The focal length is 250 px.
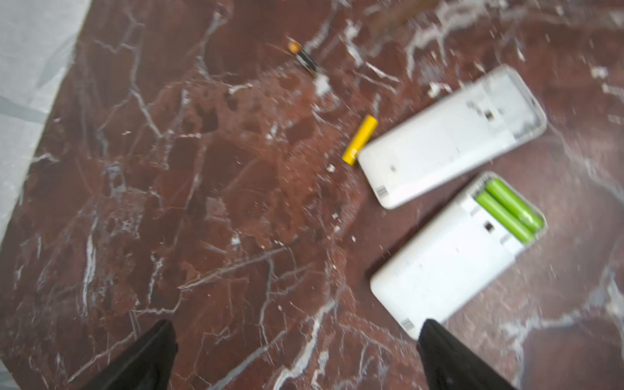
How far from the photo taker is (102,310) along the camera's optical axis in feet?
1.012

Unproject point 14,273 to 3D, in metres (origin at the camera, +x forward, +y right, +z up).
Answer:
(0.359, -0.463, -0.114)

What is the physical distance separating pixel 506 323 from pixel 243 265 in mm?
230

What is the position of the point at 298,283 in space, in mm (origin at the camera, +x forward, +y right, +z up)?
(243, -14, -81)

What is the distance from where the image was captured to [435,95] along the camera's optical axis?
21.8 cm

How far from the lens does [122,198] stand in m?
0.305

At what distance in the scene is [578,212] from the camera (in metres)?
0.192

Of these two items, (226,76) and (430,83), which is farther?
(226,76)

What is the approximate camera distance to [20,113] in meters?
0.349

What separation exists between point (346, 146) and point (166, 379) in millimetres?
200

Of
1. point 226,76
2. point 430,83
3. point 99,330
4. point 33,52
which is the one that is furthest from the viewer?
point 33,52

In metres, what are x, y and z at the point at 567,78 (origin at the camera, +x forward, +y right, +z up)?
(0.196, 0.190, 0.082)

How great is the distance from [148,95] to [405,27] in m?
0.298

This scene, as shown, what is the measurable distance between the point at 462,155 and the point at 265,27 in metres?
0.224

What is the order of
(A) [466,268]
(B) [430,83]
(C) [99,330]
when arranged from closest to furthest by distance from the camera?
(A) [466,268] → (B) [430,83] → (C) [99,330]

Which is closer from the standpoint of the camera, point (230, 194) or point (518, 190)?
point (518, 190)

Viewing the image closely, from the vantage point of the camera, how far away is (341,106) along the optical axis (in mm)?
237

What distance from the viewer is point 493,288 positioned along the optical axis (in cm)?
20.3

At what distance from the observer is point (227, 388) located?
0.259m

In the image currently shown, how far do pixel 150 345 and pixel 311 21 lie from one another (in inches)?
10.78

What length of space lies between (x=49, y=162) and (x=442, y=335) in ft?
1.677

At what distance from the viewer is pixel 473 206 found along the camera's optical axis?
196mm

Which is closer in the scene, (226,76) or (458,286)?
(458,286)
